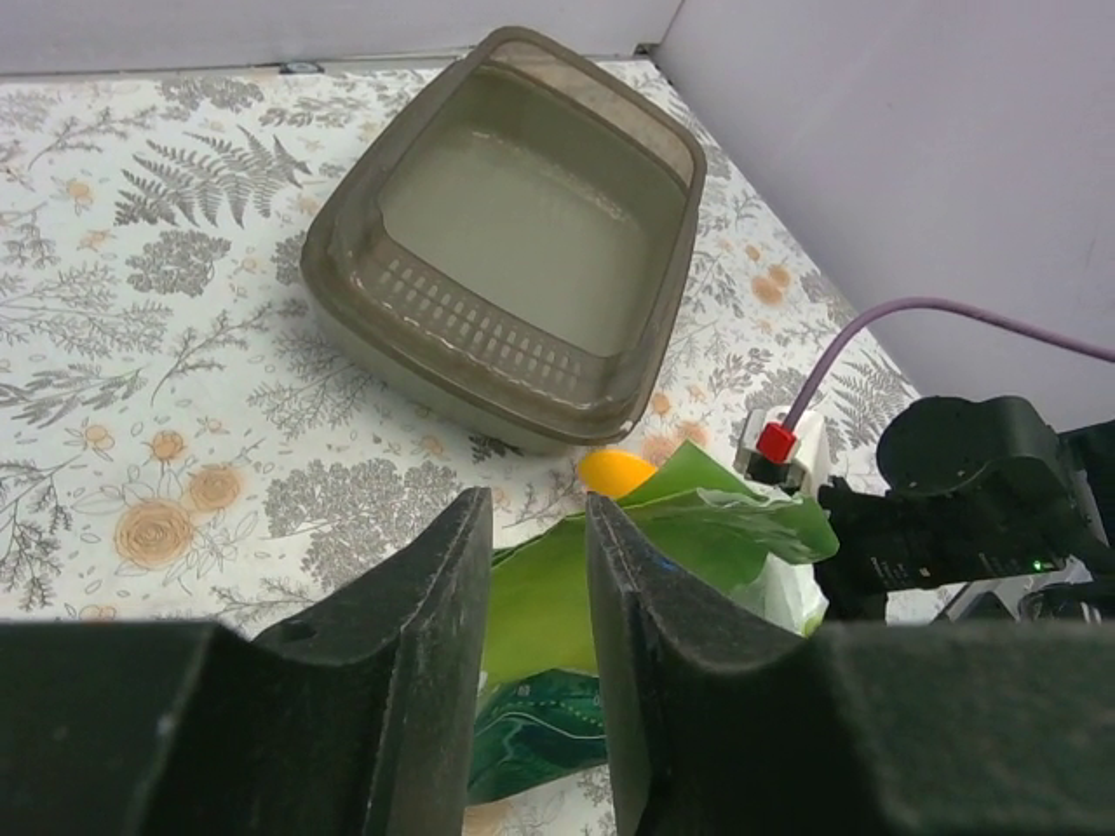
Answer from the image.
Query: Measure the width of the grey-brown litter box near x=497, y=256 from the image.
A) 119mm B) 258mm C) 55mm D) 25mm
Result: B
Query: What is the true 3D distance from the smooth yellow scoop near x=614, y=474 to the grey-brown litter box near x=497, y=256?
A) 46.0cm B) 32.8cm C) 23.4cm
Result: C
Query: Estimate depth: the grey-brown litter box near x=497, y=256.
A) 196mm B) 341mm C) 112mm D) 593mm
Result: D
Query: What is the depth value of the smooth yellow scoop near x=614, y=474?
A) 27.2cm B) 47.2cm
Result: B
